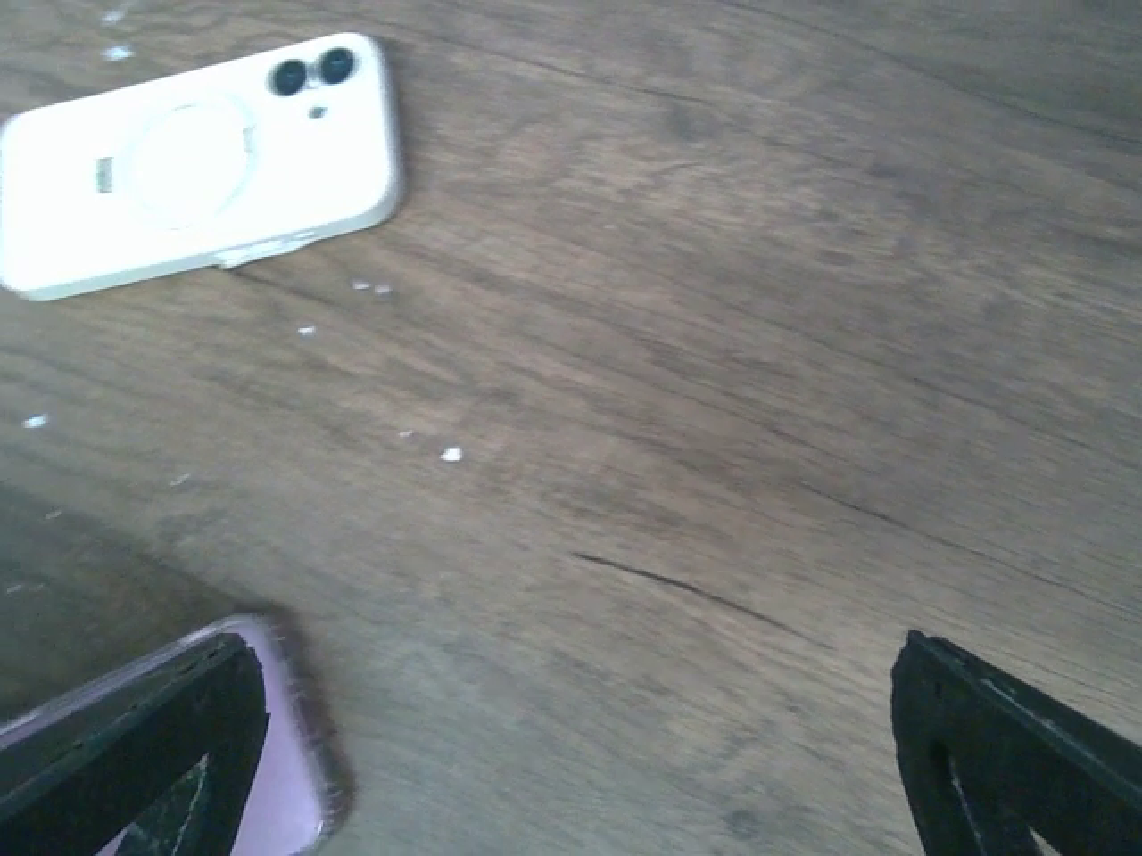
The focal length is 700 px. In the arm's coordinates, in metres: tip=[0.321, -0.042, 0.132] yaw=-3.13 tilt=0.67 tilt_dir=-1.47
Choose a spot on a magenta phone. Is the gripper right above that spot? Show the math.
Magenta phone: pixel (291, 803)
Going straight down, the gripper lands at: (605, 630)
Gap right in the picture ~ -0.093 m
Gap up in the picture ~ -0.049 m
Picture right, in the arm's axes = (cos(yaw), sin(yaw)) = (cos(-3.13), sin(-3.13)) = (-1.000, -0.012)
Picture up, in the arm's axes = (-sin(yaw), cos(yaw)) = (0.012, -1.000)
Move = gap right * picture right + gap up * picture up = -0.093 * (-1.000, -0.012) + (-0.049) * (0.012, -1.000) = (0.092, 0.050) m
New position = tip + move = (0.321, -0.042) + (0.092, 0.050) = (0.413, 0.008) m
Length of the move = sqrt(0.092**2 + 0.050**2) = 0.105 m
Lined up (within 0.02 m)? 0.105 >= 0.02, so no
